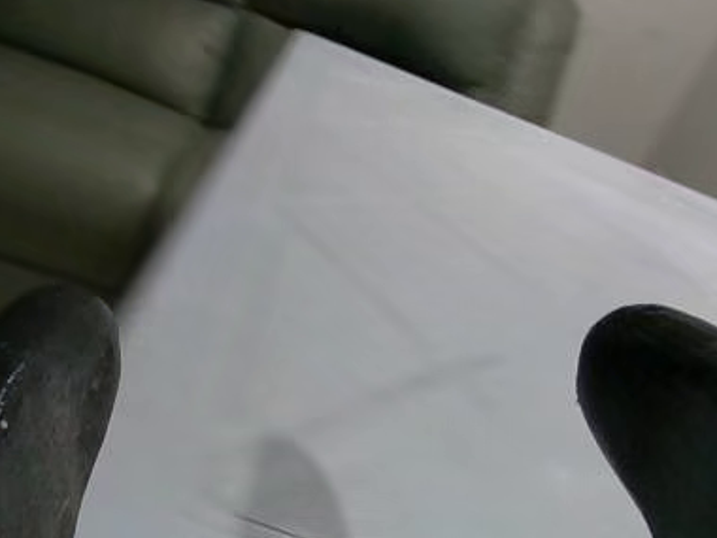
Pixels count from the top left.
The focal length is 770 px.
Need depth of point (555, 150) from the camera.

750 millimeters

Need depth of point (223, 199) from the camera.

316 millimeters

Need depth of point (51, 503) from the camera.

75 millimeters

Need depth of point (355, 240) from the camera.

338 millimeters

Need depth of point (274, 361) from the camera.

219 millimeters

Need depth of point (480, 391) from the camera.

258 millimeters

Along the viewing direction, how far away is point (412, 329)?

278 millimeters

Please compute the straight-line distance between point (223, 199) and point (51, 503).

248 millimeters

